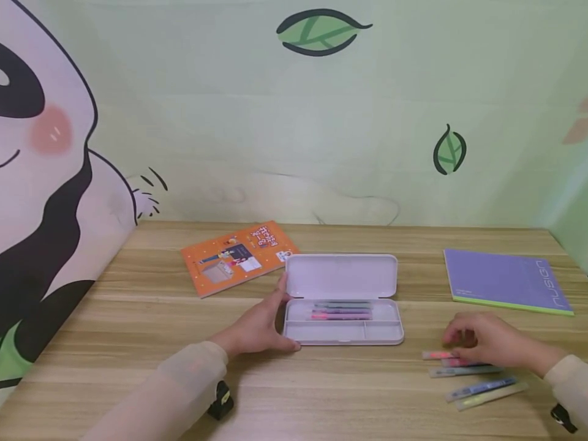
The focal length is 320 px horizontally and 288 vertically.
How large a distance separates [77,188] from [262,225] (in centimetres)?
37.0

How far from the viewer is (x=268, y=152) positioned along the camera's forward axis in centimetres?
64.7

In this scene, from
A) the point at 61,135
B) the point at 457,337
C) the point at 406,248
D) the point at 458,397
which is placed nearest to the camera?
the point at 458,397

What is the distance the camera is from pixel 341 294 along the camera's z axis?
23.03 inches

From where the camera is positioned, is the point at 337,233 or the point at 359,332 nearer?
the point at 359,332

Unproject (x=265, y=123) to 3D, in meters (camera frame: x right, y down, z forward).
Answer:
(-0.052, -0.203, 0.607)

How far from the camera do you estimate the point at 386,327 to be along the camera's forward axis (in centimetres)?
54.4

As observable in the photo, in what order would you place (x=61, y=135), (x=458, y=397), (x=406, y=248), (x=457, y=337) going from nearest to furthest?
1. (x=458, y=397)
2. (x=457, y=337)
3. (x=61, y=135)
4. (x=406, y=248)

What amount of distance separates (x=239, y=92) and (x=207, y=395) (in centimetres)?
52.6

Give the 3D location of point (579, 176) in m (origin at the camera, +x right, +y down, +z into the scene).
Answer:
(0.585, -0.099, 0.607)

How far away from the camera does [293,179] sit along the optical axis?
2.281 feet

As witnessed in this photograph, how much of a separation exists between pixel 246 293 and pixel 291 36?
1.642 ft

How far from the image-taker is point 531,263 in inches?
25.18

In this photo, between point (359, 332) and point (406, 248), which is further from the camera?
point (406, 248)

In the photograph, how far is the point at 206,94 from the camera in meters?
0.58

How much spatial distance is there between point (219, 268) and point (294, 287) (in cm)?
17.4

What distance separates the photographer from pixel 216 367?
1.348 feet

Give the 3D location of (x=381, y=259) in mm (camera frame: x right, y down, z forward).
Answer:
(161, 78, 571)

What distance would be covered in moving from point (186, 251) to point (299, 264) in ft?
0.91

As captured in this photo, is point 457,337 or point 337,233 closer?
point 457,337

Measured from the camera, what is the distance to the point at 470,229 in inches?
29.59

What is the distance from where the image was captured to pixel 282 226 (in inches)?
30.82

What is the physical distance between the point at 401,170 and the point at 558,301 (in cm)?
40.6
